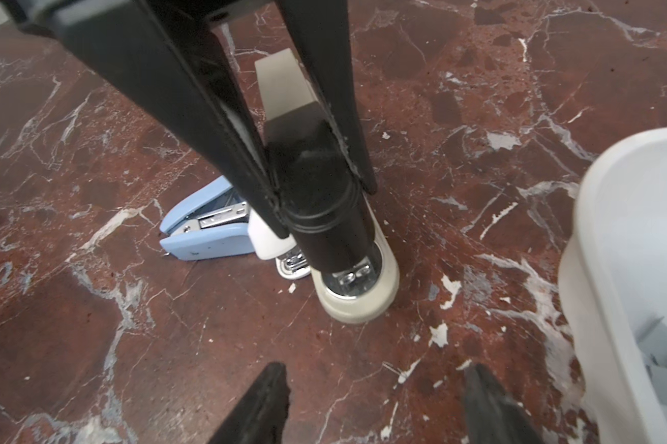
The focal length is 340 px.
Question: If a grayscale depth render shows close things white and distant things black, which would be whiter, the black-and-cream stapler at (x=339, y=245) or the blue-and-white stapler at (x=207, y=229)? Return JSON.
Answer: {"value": "the black-and-cream stapler"}

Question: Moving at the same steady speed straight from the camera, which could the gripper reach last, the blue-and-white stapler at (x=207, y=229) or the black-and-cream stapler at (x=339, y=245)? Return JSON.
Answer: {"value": "the blue-and-white stapler"}

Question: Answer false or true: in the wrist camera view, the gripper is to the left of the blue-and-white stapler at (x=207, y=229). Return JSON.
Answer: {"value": "false"}

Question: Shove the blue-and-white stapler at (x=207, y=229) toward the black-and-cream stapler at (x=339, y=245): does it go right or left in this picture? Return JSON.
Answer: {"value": "right"}

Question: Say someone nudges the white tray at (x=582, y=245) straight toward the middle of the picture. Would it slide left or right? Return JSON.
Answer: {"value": "left"}

